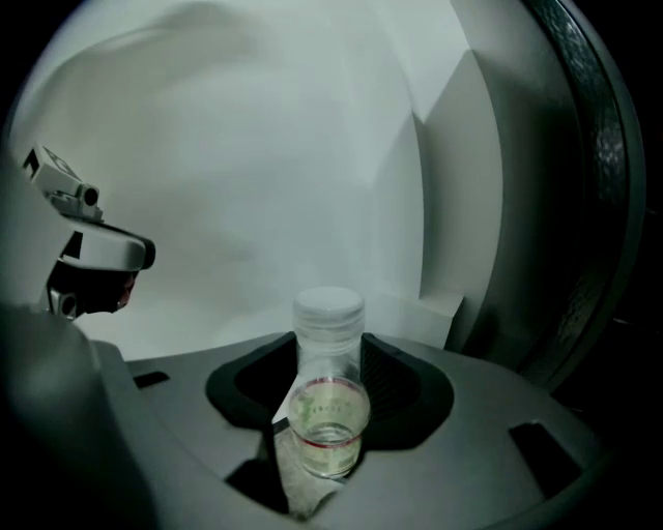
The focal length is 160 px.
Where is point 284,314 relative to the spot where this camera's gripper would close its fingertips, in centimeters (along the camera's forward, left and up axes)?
(22.3, 9.6, -7.1)

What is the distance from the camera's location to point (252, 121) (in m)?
0.21

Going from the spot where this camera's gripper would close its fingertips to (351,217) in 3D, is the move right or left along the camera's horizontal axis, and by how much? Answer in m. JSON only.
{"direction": "right", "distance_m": 0.062}

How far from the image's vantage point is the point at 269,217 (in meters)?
0.28

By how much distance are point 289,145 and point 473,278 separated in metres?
0.54

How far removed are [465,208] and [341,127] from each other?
0.36 m

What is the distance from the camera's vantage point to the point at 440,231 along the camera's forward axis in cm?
36.2

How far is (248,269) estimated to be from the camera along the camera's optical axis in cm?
26.9

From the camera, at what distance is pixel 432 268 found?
16.14 inches

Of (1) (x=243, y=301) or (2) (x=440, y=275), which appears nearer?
(1) (x=243, y=301)

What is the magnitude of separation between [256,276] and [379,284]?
1.211 ft

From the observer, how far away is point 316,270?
36.1 centimetres

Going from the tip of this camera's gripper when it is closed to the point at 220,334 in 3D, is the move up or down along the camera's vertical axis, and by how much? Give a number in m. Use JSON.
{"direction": "down", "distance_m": 0.096}

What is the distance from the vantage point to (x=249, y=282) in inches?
10.77

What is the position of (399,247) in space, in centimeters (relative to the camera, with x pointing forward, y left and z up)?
(40.0, -18.5, 2.9)

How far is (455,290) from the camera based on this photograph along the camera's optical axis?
0.37 metres

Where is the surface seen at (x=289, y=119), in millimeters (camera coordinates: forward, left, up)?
(250, 83, 284)

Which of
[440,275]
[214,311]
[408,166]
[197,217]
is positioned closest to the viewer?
[197,217]

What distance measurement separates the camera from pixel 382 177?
1.202ft

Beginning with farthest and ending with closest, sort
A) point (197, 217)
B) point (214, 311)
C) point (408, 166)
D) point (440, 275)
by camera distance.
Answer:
point (440, 275) > point (408, 166) > point (214, 311) > point (197, 217)

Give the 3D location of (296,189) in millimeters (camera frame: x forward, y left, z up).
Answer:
(297, 68, 139)

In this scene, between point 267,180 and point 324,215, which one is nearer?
point 267,180

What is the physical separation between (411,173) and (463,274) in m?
0.30

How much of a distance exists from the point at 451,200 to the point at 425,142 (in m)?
0.16

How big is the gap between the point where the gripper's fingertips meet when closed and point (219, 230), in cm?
23.9

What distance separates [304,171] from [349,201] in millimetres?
138

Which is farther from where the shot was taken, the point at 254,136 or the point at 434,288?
the point at 434,288
